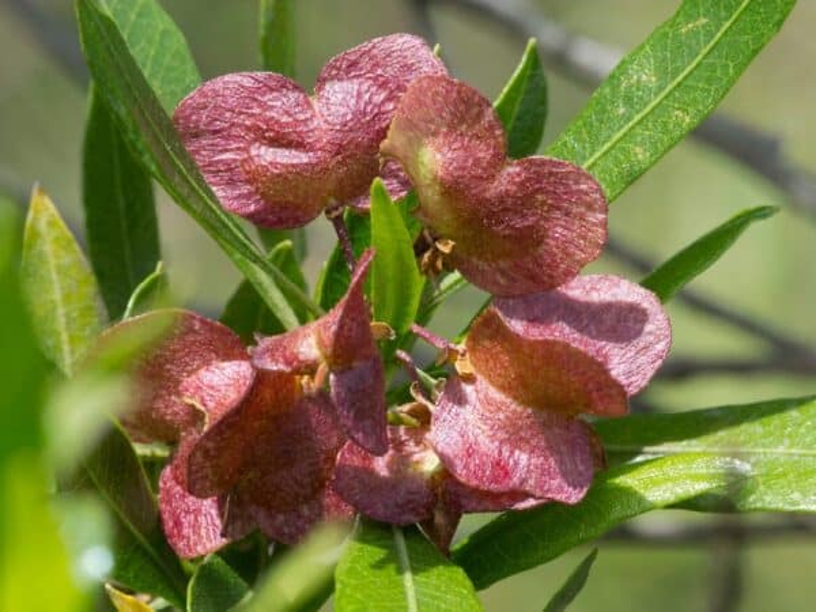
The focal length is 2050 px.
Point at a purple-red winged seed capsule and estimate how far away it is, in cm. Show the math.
Position in the image: (303, 132)
Opposite edges: (203, 173), (445, 72)
Span in pixels = sqrt((445 - 203)**2 + (173 - 72)**2) = 262 px
Real span ~ 1.9 cm
Distance = focal length * real span / span in pixels = 2050 * 1.9 / 262 = 14.9 cm
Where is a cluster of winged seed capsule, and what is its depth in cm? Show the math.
Position in the image: (332, 365)
Opposite edges: (193, 556), (503, 136)
Span in pixels = sqrt((503 - 193)**2 + (556 - 136)**2) = 522 px
Real span ~ 3.6 cm
Distance = focal length * real span / span in pixels = 2050 * 3.6 / 522 = 14.1 cm
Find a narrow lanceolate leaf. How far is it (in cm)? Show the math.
Position in the image: (589, 514)
Opposite edges: (459, 563), (733, 460)
Span in pixels = sqrt((733 - 459)**2 + (563 - 460)**2) = 293 px
Real span ~ 2.0 cm
Distance = focal length * real span / span in pixels = 2050 * 2.0 / 293 = 14.0 cm
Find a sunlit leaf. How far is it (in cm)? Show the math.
Position in the image: (59, 286)
Opposite edges: (37, 188), (72, 371)
Span in pixels = sqrt((72 - 37)**2 + (371 - 188)**2) = 186 px
Real span ~ 1.5 cm
Distance = focal length * real span / span in pixels = 2050 * 1.5 / 186 = 16.5 cm
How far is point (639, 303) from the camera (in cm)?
14.2
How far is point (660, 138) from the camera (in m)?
0.16
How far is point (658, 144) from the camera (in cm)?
15.9
